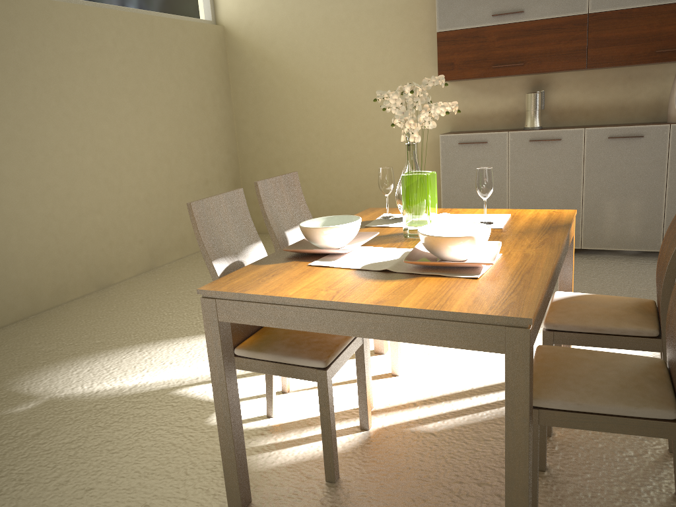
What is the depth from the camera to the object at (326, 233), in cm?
219.1
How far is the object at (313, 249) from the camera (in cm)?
219.9
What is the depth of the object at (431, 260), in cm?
191.0
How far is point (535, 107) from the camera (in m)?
4.752
